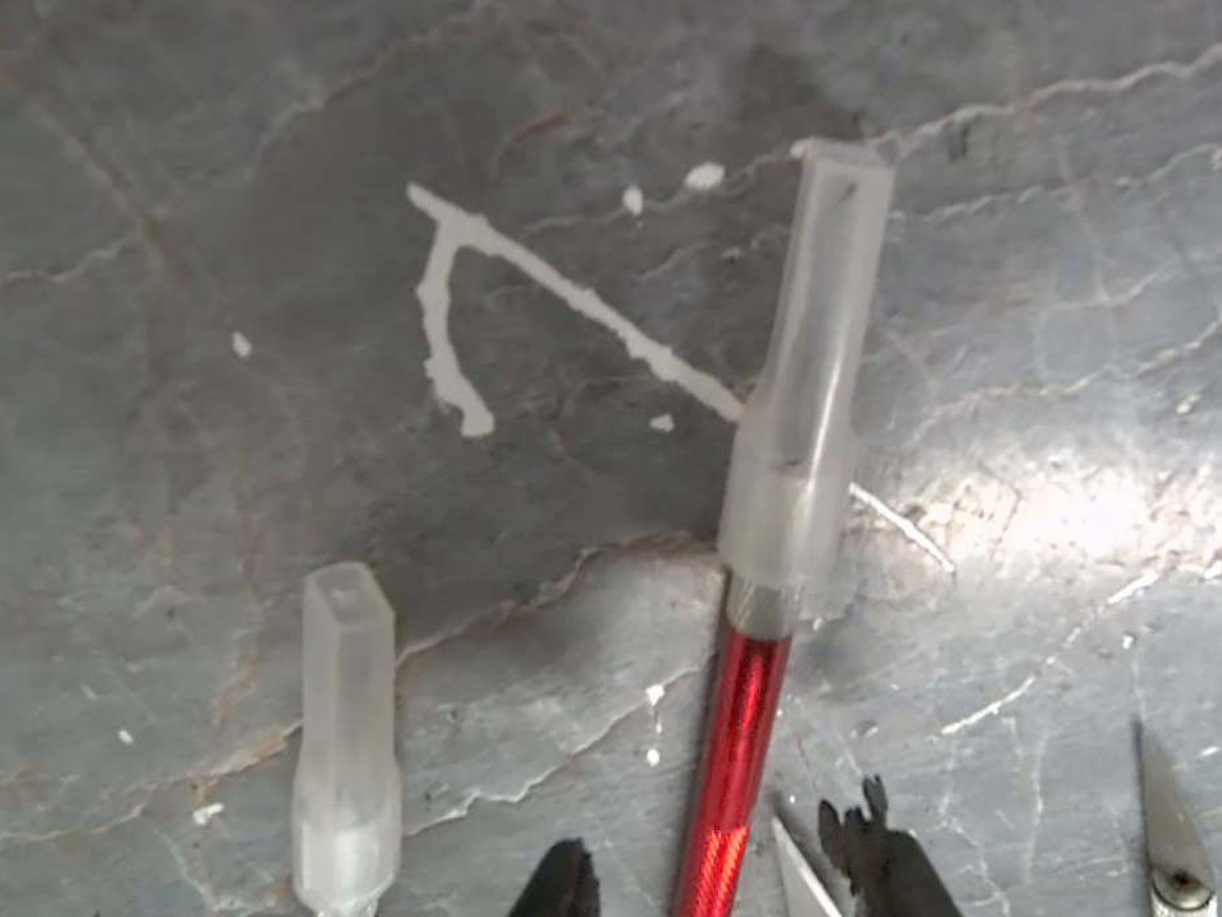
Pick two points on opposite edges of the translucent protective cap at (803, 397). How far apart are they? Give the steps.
True size ≈ 4.5 cm
Opposite edges: (771, 588), (847, 145)
Size in pixels = √((847 − 771)² + (588 − 145)²) = 449 px
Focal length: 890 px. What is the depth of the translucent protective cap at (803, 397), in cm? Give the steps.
Depth = focal length × true size ÷ size in pixels = 890 × 4.5 ÷ 449 = 8.9 cm
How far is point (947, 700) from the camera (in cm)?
11.0
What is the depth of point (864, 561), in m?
0.102
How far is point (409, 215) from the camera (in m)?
0.086
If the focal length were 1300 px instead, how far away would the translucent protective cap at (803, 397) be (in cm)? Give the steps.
Depth = focal length × true size ÷ size in pixels = 1300 × 4.5 ÷ 449 = 13.0 cm
